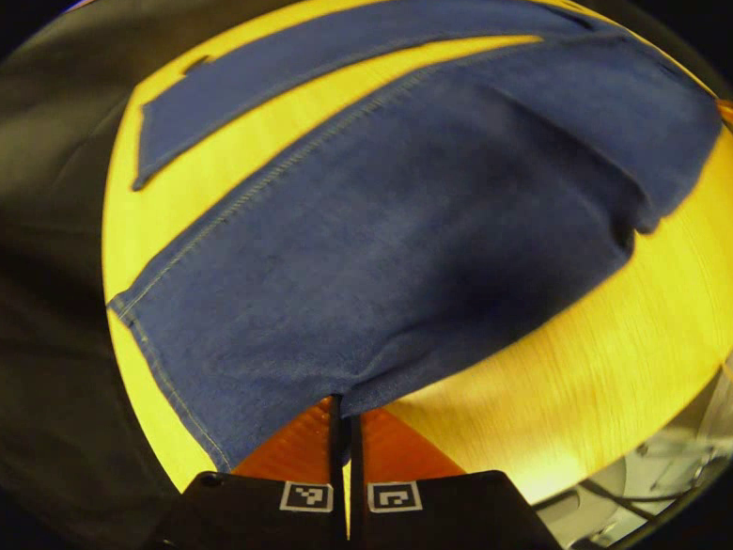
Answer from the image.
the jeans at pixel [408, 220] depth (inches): 6
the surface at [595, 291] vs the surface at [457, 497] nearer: surface at [457, 497]
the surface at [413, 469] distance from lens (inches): 3
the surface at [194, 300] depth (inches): 6
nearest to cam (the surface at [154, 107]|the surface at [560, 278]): surface at [560, 278]
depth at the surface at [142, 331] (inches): 6
